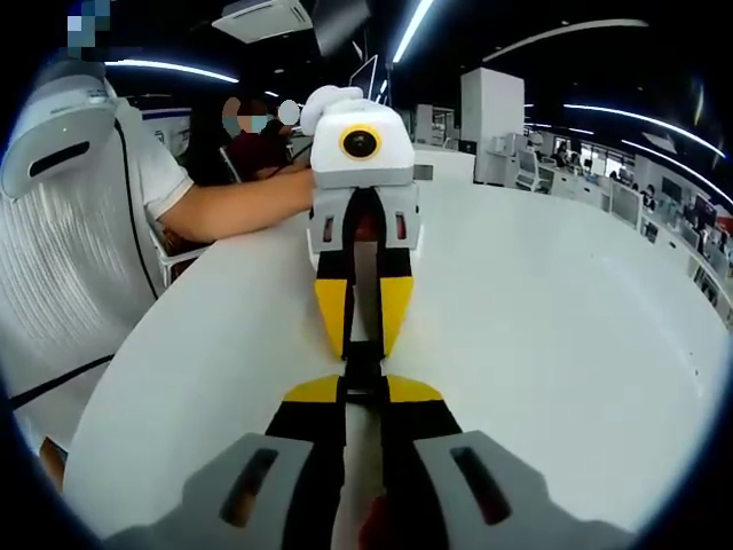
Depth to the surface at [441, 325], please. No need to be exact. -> 16 cm from the camera.
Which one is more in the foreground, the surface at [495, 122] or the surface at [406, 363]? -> Going with the surface at [406, 363].
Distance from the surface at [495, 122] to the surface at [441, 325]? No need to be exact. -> Somewhere around 499 cm.
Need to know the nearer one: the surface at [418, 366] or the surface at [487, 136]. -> The surface at [418, 366], I think.
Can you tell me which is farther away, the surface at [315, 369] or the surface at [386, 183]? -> Looks like the surface at [386, 183].
